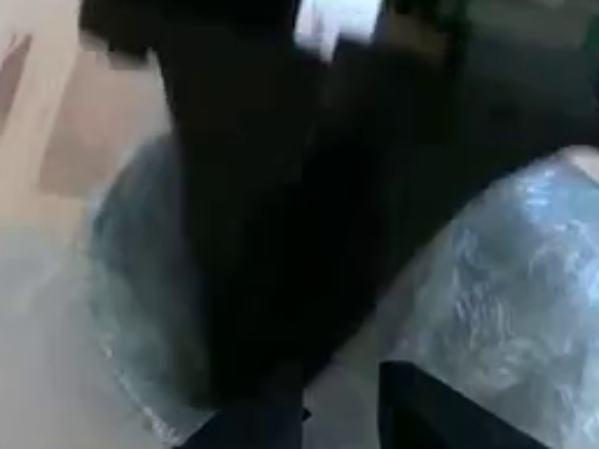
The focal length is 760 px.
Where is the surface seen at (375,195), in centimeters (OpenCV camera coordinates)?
(1.1, -0.4, 11.7)

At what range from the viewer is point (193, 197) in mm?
115

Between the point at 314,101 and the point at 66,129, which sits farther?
the point at 66,129

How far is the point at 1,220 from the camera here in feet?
0.78

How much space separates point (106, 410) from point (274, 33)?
14.4 cm

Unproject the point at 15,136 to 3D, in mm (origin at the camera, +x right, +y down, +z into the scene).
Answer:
(-98, -30, 260)

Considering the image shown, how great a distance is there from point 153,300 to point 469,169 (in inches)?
2.30

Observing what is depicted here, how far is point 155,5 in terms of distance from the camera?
3.70 inches

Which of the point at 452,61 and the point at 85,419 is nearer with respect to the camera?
the point at 452,61

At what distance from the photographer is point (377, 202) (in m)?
0.12

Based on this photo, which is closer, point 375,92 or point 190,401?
point 375,92

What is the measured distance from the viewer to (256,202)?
0.11 meters

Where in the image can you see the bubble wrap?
[347,419]

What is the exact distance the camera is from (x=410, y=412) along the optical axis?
90 millimetres

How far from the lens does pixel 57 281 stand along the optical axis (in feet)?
0.75

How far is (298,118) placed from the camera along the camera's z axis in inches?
4.06

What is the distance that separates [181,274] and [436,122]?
5.1 centimetres
